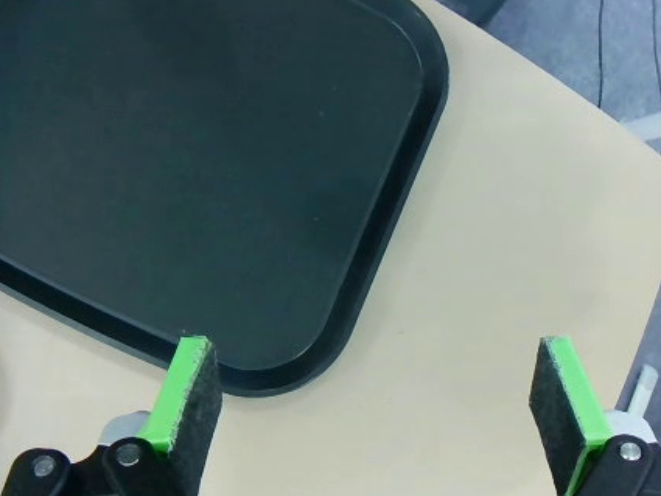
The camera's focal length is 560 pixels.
Which is nearer to us in this shot, the spot at pixel (67, 257) or the spot at pixel (638, 59)?

spot at pixel (67, 257)

Checking: how far is the spot at pixel (260, 196) from my camera right now in centimetres? Leave out the unit.

33.2

How far back from the lens is the spot at pixel (375, 282) in centimetres? Leave out the unit.

35.0

How far from the camera would you say the spot at pixel (255, 300) is in centimetres? Leave out the unit.

33.1

